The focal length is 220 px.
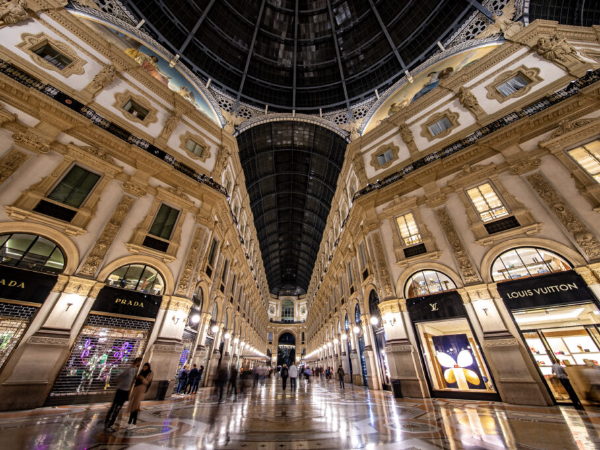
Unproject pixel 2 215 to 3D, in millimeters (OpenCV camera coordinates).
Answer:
(-10795, -357, 7768)

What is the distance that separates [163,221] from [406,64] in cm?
2294

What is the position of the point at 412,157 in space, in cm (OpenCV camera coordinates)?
(696, -425, 1402)

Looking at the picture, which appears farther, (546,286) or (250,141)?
(250,141)

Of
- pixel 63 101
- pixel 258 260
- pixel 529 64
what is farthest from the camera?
pixel 258 260

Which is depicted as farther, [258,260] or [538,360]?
[258,260]

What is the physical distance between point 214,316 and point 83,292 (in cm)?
860

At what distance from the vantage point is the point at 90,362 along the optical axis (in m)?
8.27

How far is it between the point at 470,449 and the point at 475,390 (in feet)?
23.8

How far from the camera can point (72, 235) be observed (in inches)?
354

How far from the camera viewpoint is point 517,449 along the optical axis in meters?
3.19

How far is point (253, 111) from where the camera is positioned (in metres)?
21.2

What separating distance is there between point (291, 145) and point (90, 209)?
19313 mm

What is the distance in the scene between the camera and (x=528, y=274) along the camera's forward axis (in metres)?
8.89

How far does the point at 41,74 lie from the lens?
33.5 feet

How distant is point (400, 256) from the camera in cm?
1184

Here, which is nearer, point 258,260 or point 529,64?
point 529,64

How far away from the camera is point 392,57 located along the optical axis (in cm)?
2021

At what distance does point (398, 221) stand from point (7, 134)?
18.4m

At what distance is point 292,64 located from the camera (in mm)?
24038

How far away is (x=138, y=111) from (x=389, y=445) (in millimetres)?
18496

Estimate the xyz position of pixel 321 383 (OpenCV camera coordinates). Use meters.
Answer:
(1.73, 13.55, 19.02)

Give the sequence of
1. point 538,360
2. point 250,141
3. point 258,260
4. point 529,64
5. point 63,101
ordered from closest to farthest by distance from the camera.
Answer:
point 538,360, point 63,101, point 529,64, point 250,141, point 258,260
